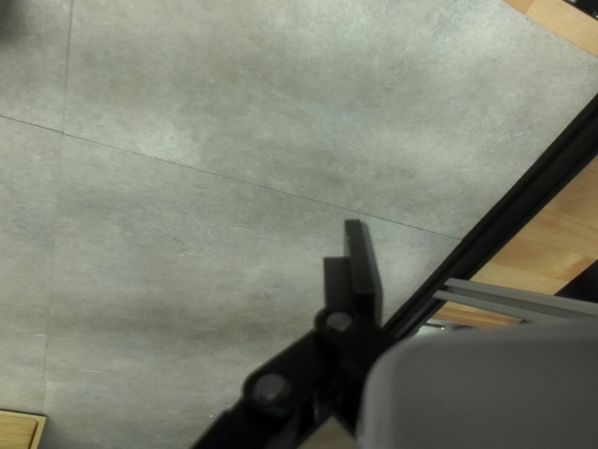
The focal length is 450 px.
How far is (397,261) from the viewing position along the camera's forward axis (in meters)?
0.379

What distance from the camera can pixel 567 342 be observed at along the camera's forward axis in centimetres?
7.6

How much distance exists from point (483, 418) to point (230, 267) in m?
0.315

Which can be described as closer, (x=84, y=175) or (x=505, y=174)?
(x=84, y=175)

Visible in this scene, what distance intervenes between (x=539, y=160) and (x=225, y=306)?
28.3 cm

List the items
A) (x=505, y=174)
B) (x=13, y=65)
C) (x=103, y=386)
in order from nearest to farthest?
(x=13, y=65)
(x=505, y=174)
(x=103, y=386)

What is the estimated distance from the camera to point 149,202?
1.035 ft

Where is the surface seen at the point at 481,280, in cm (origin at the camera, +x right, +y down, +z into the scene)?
(17.4, 5.4, 41.5)

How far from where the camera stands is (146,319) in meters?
0.411

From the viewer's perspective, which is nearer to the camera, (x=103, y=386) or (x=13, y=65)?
(x=13, y=65)

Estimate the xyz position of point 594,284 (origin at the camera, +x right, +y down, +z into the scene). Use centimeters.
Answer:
(29.9, 6.1, 43.3)

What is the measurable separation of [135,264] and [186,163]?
0.361 ft

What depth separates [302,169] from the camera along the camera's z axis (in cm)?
30.3

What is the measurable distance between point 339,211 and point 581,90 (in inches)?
6.95

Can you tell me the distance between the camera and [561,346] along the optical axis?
0.246 feet

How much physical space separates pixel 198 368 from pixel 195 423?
0.463ft

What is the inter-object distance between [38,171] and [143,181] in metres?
0.061

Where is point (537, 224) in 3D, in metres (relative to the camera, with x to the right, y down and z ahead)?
(0.200, 0.000, 0.364)

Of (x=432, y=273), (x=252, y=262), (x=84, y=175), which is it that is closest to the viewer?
(x=84, y=175)

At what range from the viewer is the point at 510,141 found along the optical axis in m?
0.297

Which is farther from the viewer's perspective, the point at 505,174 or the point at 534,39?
the point at 505,174

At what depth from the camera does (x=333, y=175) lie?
0.308 metres

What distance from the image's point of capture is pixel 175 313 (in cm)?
40.8
